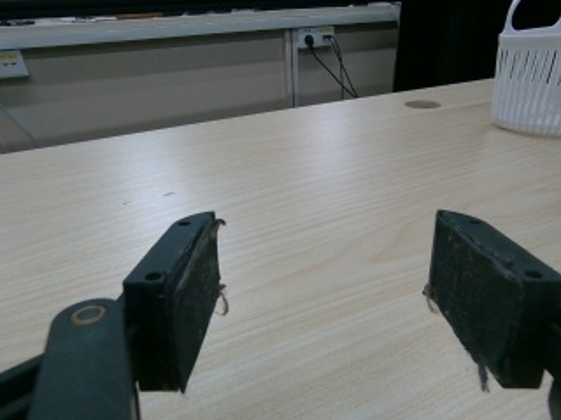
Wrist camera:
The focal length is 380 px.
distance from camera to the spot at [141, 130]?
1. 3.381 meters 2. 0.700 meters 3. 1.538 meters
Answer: 3.
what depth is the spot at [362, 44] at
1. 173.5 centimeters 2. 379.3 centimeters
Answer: 1.
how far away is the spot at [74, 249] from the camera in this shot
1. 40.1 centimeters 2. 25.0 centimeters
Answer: 2.
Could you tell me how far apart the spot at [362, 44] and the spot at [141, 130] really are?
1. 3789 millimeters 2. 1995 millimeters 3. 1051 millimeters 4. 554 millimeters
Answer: 3.
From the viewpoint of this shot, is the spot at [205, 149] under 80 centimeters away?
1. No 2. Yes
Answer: 2.
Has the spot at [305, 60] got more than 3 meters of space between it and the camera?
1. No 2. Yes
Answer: 1.
